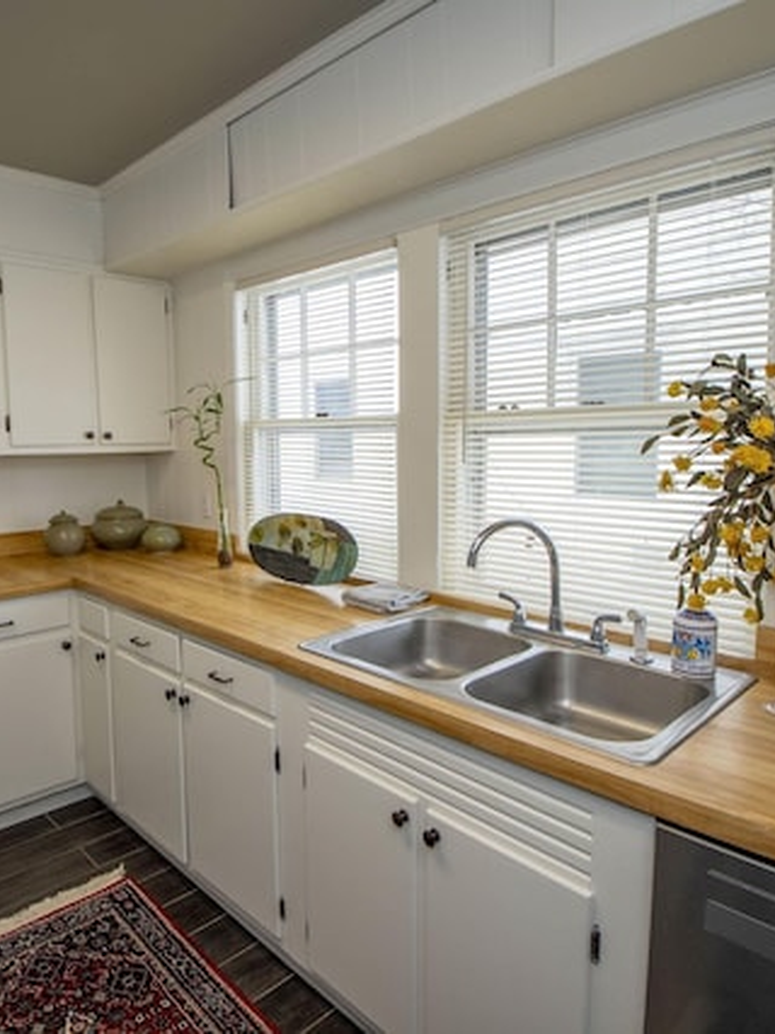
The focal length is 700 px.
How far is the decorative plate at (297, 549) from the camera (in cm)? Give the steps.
Edge pixels: (247, 540), (358, 558)
Actual span ≈ 38.9 cm
Span in pixels = √((358 - 247)² + (558 - 540)²) = 112 px
Depth = focal length × actual span / span in pixels = 700 × 38.9 / 112 = 243.1 cm
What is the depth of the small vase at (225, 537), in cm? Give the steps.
Edge pixels: (225, 506), (224, 568)
Actual span ≈ 25.1 cm
Span in pixels = √((225 - 224)² + (568 - 506)²) = 62 px
Depth = focal length × actual span / span in pixels = 700 × 25.1 / 62 = 283.4 cm
